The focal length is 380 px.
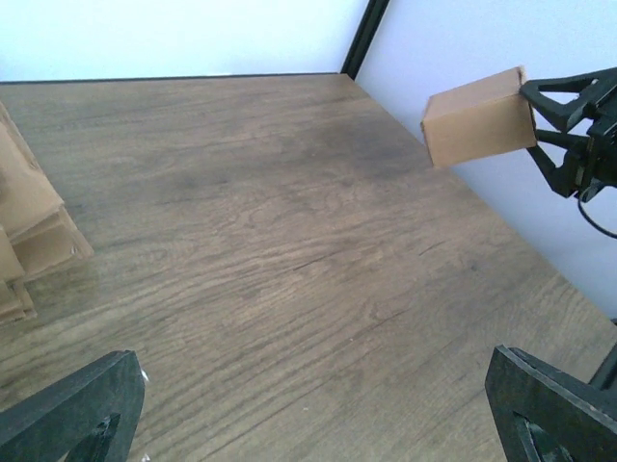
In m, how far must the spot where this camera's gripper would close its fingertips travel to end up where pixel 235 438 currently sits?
0.257

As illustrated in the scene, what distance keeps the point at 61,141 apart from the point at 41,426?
1.607ft

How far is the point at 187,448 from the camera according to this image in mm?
291

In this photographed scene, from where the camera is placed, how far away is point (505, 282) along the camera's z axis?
1.798 ft

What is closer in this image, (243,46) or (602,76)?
(602,76)

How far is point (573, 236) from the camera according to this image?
63.0cm

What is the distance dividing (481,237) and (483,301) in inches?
5.37

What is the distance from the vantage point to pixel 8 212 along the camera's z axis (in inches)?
13.71

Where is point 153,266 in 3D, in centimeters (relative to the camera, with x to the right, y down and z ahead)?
(-16.2, 3.3, 38.4)

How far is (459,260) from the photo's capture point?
0.547 m

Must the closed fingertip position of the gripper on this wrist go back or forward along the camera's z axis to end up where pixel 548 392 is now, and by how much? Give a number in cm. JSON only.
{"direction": "back", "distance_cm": 2.4}

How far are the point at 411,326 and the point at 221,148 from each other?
0.352 metres

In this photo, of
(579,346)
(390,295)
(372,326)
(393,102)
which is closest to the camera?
(372,326)

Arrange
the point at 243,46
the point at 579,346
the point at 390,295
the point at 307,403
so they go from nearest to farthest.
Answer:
the point at 307,403, the point at 390,295, the point at 579,346, the point at 243,46

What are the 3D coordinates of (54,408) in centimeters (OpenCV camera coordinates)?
(-4.5, 3.0, 6.4)

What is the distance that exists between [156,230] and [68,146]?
0.164 metres

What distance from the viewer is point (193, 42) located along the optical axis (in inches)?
24.86

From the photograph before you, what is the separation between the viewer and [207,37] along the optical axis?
639mm

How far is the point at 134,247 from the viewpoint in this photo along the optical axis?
39.1cm

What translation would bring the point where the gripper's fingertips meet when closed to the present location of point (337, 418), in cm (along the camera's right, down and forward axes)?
(2.3, 13.4, 24.8)

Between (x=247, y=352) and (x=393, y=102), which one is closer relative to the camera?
(x=247, y=352)

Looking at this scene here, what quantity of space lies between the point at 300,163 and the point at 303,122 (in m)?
0.116

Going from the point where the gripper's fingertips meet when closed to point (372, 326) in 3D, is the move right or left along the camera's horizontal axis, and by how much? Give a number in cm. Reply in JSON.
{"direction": "right", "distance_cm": 6.7}

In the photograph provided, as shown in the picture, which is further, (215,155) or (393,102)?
(393,102)

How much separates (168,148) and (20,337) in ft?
0.941

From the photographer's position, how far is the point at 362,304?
1.437 feet

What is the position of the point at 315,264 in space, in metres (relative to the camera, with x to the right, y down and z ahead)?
(0.004, 0.036, 0.456)
